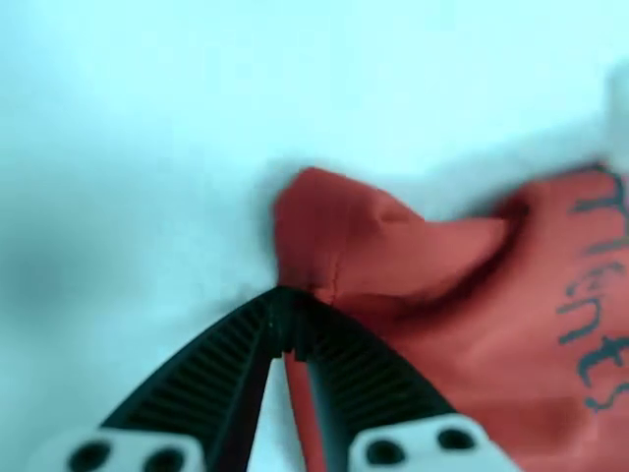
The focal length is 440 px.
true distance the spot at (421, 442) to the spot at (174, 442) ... 1.6 in
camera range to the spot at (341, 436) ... 3.1 in
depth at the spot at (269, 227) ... 5.1 in
